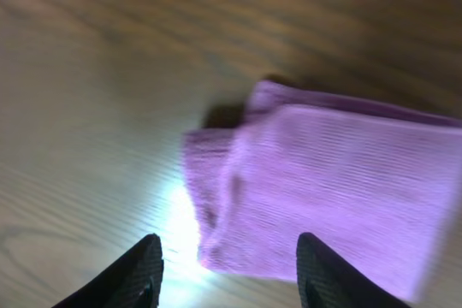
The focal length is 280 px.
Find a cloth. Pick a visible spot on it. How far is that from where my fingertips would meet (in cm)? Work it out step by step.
Where the fingertips would meet: at (225, 254), depth ≈ 9.5 cm
Cloth: at (345, 168), depth ≈ 17.4 cm
Forward = object depth − fingertip depth = 17.4 − 9.5 = 7.9 cm
Right of the fingertips ≈ 7.5 cm
Down from the fingertips ≈ -2.5 cm
Total distance = √(forward² + right² + down²) = √(7.9² + 7.5² + (-2.5)²) = 11.2 cm
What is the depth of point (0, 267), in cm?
28.7
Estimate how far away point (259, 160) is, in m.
0.183
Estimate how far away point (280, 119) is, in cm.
17.6
